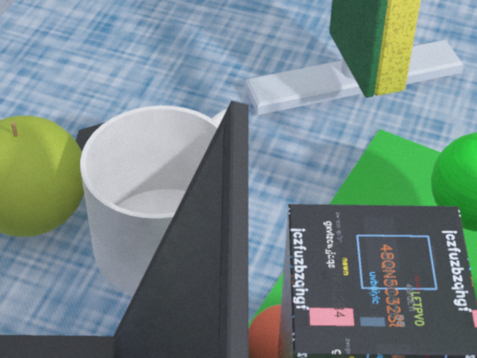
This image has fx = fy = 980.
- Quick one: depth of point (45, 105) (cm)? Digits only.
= 71.1
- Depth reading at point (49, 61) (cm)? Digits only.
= 74.4
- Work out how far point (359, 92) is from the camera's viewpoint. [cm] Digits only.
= 71.6
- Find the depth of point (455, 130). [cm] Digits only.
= 69.8
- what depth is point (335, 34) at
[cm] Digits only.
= 67.0
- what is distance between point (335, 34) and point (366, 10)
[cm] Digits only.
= 6.8
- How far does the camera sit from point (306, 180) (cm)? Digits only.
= 66.3
